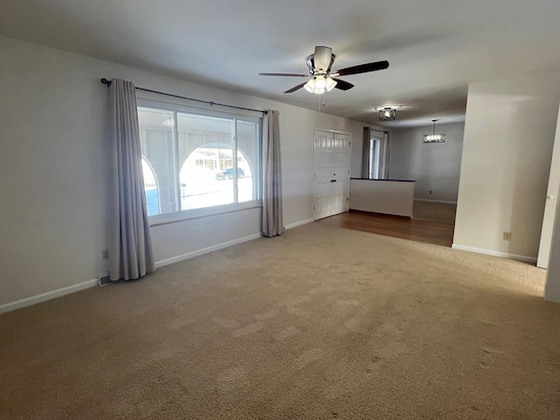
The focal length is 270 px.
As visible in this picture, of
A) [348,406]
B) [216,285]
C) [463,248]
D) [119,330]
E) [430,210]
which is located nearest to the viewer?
[348,406]

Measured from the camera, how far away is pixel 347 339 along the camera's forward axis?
2.20m

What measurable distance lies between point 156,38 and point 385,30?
199cm

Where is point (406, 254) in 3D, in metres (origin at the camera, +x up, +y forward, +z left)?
(-0.65, 4.25, -1.87)

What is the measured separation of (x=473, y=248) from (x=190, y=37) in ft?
15.8

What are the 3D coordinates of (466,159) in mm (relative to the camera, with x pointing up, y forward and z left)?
(782, 4335, -2814)

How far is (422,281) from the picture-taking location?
329 centimetres

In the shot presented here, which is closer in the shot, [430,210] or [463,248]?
[463,248]

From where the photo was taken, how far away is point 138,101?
315 cm

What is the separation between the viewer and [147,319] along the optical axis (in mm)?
2376

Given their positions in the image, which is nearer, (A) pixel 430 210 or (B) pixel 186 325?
(B) pixel 186 325

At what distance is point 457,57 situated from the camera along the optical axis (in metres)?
3.01

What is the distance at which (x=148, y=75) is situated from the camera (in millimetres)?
3175

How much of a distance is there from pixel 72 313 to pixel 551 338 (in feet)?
13.2

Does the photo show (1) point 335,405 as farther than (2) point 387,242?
No

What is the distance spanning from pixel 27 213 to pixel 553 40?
205 inches

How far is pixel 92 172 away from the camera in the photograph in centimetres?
284

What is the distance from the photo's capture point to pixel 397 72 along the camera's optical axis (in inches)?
137

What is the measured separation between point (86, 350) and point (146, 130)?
248 cm

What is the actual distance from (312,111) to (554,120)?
375cm

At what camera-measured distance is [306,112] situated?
5.81 m

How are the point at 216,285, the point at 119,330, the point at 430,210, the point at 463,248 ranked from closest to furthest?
the point at 119,330 → the point at 216,285 → the point at 463,248 → the point at 430,210

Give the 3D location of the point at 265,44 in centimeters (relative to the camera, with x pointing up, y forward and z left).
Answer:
(157, 251, 14)
